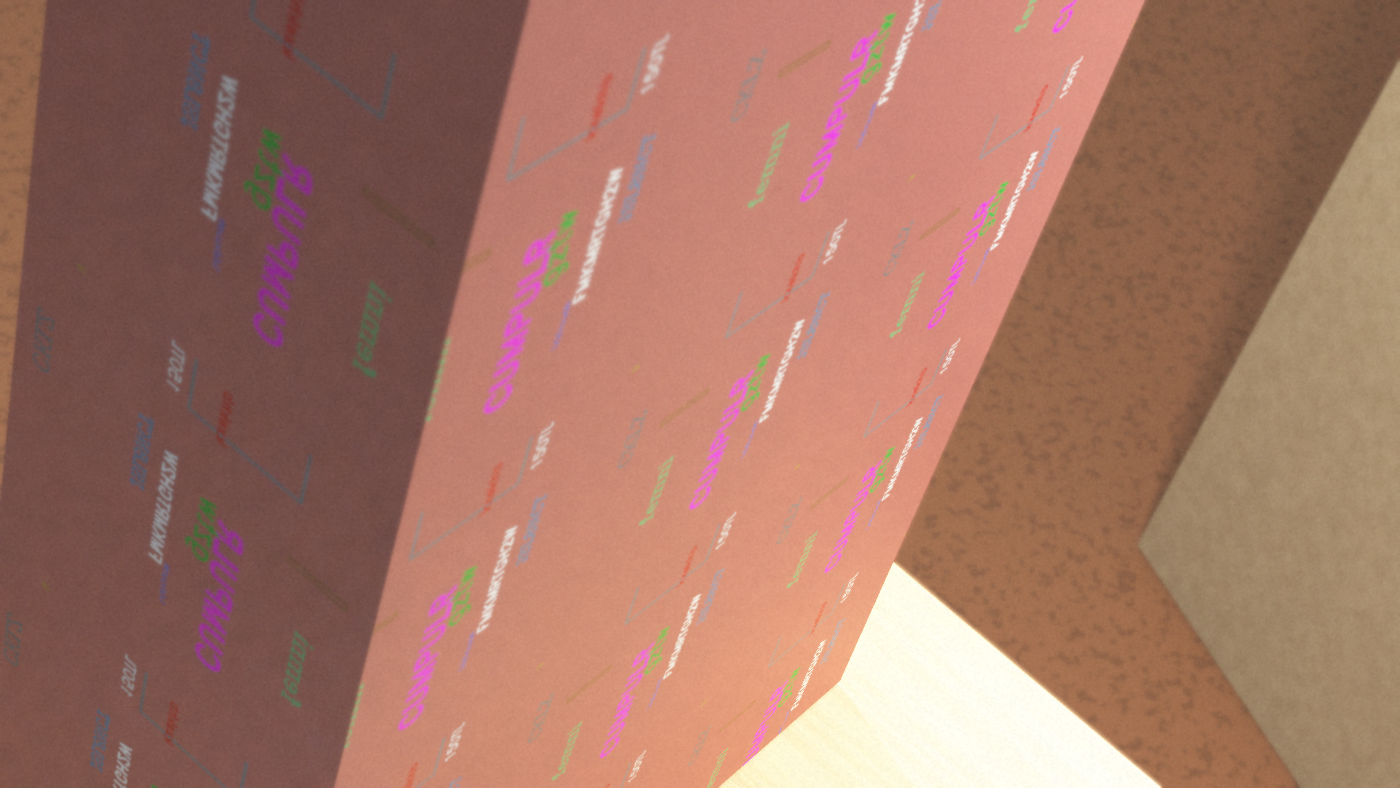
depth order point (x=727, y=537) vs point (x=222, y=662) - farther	point (x=727, y=537)
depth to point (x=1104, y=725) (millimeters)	2452
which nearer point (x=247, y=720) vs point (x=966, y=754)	point (x=247, y=720)
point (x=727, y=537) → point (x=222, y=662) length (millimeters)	88
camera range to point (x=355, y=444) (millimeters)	294
